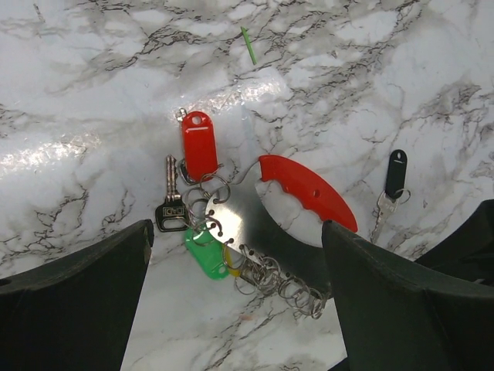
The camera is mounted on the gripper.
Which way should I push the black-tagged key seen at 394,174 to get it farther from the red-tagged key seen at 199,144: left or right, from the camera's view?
right

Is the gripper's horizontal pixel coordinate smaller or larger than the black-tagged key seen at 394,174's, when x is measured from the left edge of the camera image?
smaller

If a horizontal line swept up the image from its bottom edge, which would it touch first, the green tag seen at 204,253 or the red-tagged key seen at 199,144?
the green tag

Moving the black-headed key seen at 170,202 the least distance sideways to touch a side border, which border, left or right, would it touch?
left

